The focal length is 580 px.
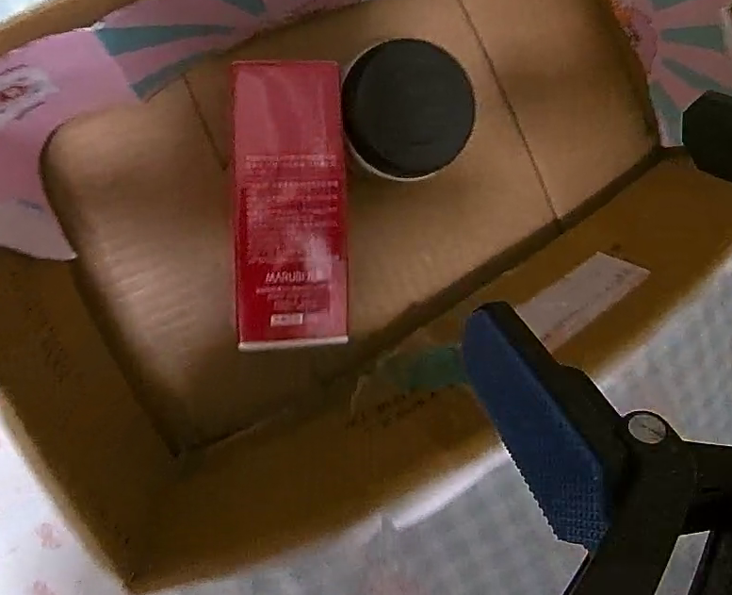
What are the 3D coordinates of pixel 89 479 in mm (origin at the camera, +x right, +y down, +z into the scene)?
(-79, 60, 157)

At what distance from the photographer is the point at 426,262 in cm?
25.0

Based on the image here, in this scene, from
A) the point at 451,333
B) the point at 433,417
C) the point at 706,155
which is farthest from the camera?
the point at 451,333

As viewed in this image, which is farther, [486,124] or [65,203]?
[486,124]

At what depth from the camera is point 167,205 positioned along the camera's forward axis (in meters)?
0.215

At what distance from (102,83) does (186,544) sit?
0.158 m

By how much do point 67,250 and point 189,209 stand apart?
5.1cm

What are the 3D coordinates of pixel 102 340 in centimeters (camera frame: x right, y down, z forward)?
(-10.1, 2.0, 21.1)

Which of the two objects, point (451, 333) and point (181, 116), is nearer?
point (181, 116)

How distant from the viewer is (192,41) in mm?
177

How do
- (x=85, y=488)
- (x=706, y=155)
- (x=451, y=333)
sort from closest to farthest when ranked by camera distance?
(x=706, y=155), (x=85, y=488), (x=451, y=333)

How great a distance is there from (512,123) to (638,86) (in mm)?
85

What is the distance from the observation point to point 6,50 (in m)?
0.119

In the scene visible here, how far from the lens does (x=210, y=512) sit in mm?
187

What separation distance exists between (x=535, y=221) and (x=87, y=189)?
19.7cm

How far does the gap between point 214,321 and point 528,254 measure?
14.3 centimetres

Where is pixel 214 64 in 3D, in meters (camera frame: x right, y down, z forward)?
(-0.059, -0.091, 0.209)

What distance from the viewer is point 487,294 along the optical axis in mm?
253

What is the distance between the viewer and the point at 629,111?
0.888ft

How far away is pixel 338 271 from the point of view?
200mm

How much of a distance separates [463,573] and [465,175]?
19.8 centimetres

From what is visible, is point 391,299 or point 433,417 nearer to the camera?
point 433,417

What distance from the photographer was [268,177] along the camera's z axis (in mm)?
189
